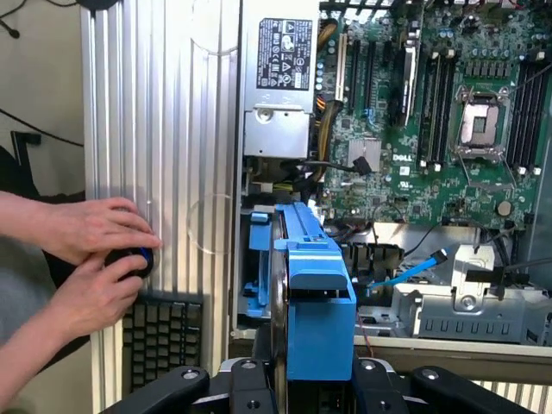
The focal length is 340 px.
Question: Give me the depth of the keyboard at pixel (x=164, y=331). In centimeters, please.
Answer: about 52 centimeters

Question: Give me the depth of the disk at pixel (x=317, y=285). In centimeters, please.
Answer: about 9 centimeters

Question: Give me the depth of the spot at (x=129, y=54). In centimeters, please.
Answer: about 50 centimeters

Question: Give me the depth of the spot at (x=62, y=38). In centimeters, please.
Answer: about 134 centimeters

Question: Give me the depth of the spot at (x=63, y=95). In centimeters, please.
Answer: about 136 centimeters

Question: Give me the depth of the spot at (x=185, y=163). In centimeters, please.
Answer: about 52 centimeters

